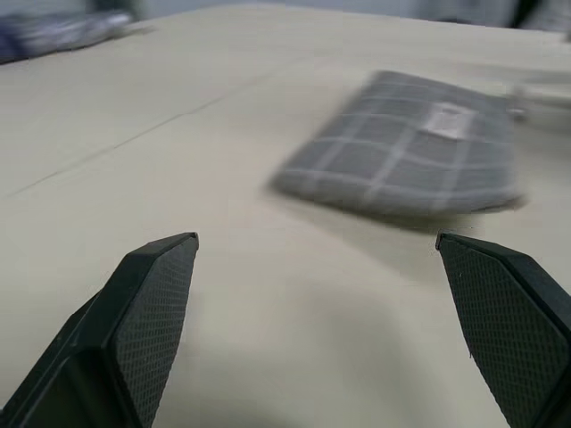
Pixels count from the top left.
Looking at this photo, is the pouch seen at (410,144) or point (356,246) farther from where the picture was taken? The pouch seen at (410,144)
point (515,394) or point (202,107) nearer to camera Point (515,394)
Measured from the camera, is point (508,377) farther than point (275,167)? Nope
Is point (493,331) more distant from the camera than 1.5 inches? Yep
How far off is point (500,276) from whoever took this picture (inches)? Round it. About 3 inches
